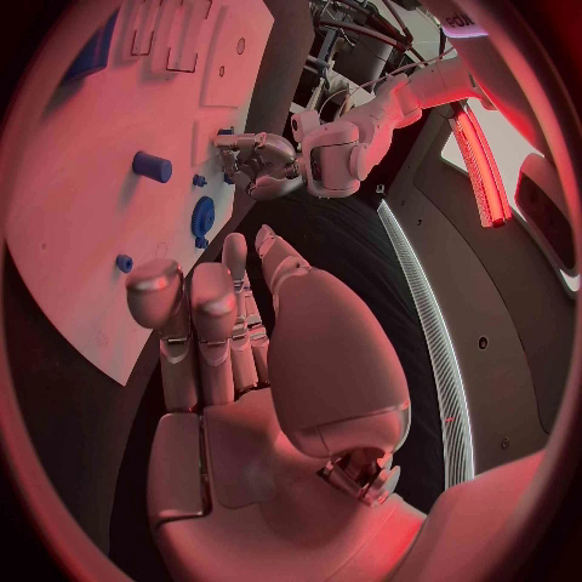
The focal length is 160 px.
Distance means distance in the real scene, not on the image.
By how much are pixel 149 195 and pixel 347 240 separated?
162.7 centimetres

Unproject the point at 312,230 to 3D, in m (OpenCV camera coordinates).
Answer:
(0.223, -0.414, 1.369)

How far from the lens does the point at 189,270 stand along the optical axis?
29.0cm

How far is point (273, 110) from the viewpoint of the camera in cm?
37.1

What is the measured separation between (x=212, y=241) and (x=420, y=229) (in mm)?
2390

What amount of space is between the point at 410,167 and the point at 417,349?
8.119 feet

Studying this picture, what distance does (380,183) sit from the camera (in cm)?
268.8

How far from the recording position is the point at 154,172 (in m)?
0.091

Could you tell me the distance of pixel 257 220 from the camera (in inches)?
45.97

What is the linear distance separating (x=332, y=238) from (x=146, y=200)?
1471 millimetres

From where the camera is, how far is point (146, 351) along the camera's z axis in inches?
7.98

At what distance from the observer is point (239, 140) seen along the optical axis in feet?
0.616

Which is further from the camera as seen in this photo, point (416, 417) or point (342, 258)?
point (342, 258)

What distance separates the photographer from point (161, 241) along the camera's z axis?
17.8 centimetres

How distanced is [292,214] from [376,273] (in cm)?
92.2

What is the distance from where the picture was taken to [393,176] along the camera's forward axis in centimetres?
248.7

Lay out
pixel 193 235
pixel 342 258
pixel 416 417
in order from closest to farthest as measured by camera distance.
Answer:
1. pixel 193 235
2. pixel 416 417
3. pixel 342 258

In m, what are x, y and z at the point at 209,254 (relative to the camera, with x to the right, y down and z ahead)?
(-0.190, -0.073, 0.374)

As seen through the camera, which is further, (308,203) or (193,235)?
(308,203)

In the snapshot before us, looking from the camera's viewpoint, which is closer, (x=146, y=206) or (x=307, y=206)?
(x=146, y=206)

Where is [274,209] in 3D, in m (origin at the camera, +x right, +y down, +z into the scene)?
(-0.100, -0.557, 1.327)

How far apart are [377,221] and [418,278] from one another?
116.0 centimetres

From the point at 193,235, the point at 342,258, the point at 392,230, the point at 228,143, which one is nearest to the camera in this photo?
the point at 228,143
